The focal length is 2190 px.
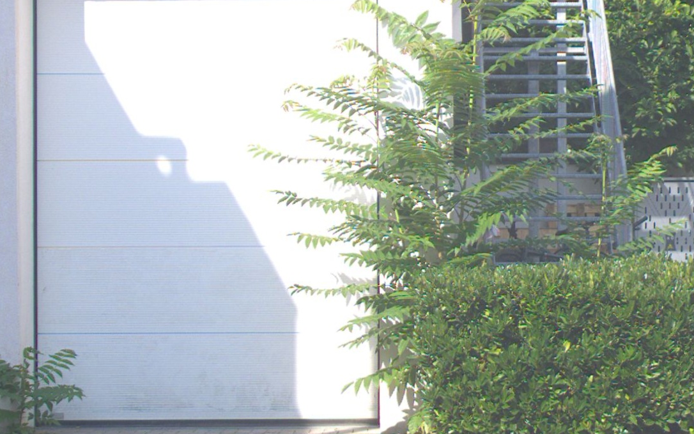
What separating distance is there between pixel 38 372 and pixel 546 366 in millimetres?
3896

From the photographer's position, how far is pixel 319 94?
15427 mm

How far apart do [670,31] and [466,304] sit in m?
12.6

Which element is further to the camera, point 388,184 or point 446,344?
point 388,184

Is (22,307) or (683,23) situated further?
(683,23)

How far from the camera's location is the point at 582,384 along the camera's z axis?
12.8 m

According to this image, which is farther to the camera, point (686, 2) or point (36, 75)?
point (686, 2)

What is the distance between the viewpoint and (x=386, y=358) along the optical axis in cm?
1561

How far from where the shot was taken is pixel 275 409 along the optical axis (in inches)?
615

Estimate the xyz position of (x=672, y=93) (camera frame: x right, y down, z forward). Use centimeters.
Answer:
(378, -143, 2527)

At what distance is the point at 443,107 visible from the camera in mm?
14843

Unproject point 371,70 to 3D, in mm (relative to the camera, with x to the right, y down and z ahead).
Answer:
(174, -1038, 15604)

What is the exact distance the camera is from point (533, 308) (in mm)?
12879

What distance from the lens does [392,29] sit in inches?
612

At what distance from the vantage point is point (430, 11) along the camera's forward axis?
48.8 feet

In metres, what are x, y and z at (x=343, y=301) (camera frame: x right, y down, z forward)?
(-0.02, 0.59, 15.54)

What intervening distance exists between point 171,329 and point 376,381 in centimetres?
150

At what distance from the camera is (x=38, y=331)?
1495 cm

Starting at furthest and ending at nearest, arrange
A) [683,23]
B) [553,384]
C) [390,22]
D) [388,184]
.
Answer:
[683,23]
[390,22]
[388,184]
[553,384]

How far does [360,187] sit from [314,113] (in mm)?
655

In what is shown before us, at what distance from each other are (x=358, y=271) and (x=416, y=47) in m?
1.77

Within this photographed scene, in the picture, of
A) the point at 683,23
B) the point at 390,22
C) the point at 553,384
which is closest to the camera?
the point at 553,384

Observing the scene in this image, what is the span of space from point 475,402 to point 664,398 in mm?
1115
